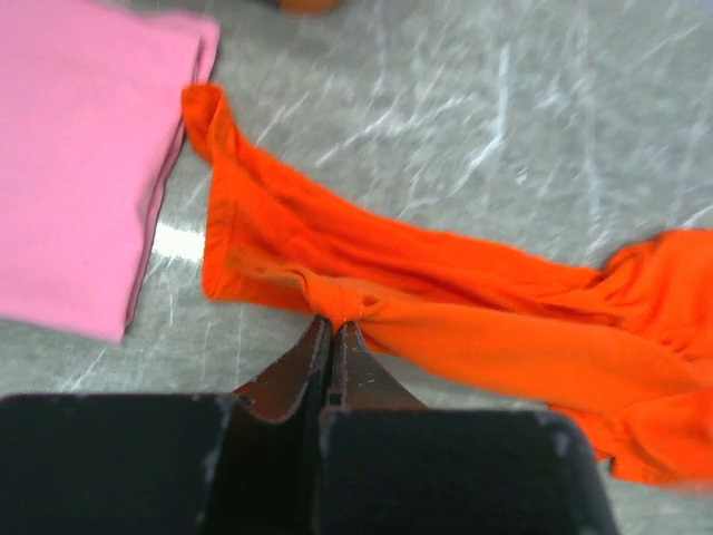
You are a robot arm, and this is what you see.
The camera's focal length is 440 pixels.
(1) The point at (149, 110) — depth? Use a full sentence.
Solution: From the lens, the point at (149, 110) is about 0.277 meters away.
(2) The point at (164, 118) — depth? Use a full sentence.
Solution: From the lens, the point at (164, 118) is about 0.280 meters away.
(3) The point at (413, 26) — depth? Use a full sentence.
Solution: From the lens, the point at (413, 26) is about 0.376 meters away.
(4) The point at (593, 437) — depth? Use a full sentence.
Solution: From the lens, the point at (593, 437) is about 0.383 meters away.
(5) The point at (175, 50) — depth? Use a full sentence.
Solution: From the lens, the point at (175, 50) is about 0.283 meters away.
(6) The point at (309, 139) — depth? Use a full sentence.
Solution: From the lens, the point at (309, 139) is about 0.337 meters away.
